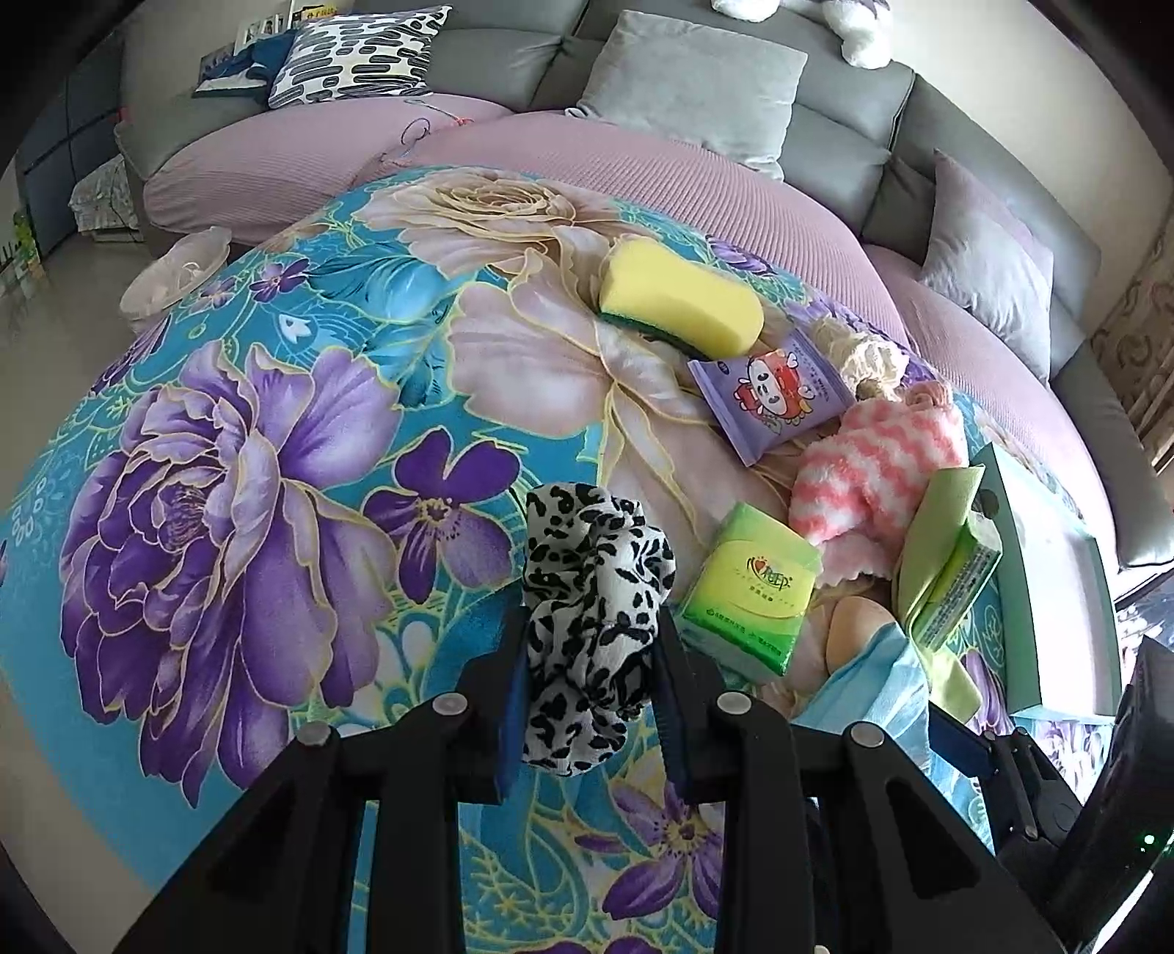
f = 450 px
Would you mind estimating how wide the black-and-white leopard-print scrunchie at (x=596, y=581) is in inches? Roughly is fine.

1 inch

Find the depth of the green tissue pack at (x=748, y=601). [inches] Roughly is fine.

6 inches

